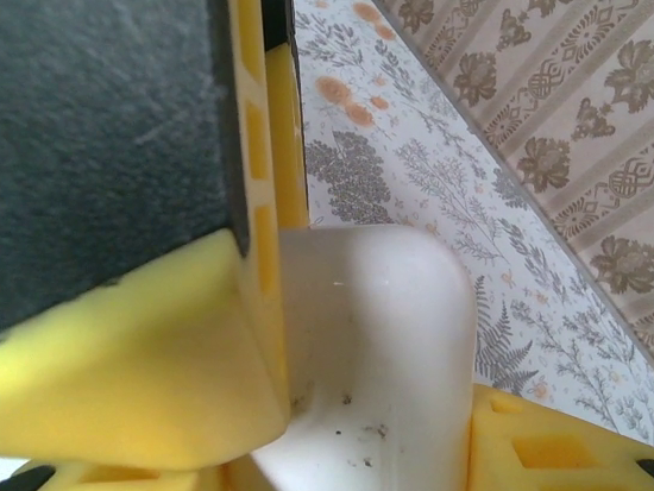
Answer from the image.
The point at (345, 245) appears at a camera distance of 7.1 centimeters.
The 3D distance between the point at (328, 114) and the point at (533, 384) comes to 32.2 centimeters.
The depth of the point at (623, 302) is 50.3 centimeters.
